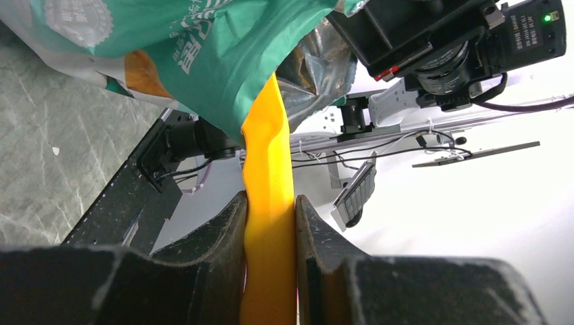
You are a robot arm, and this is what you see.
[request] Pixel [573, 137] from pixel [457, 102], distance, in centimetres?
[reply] I get 81.1 cm.
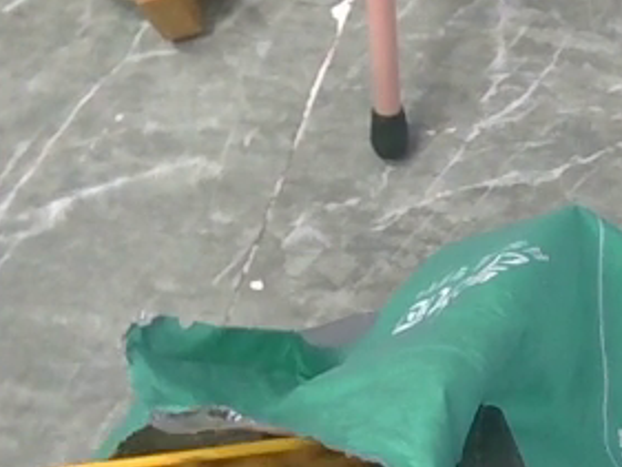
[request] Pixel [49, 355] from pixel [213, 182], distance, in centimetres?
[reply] I get 12.3 cm.
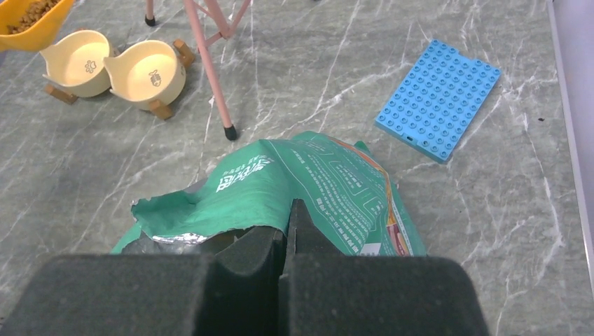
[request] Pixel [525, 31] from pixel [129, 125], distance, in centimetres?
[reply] I get 74.8 cm.
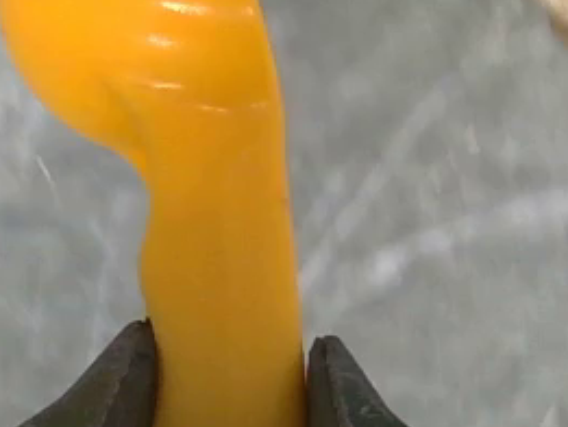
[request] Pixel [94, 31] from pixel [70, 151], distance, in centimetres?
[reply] I get 20.2 cm.
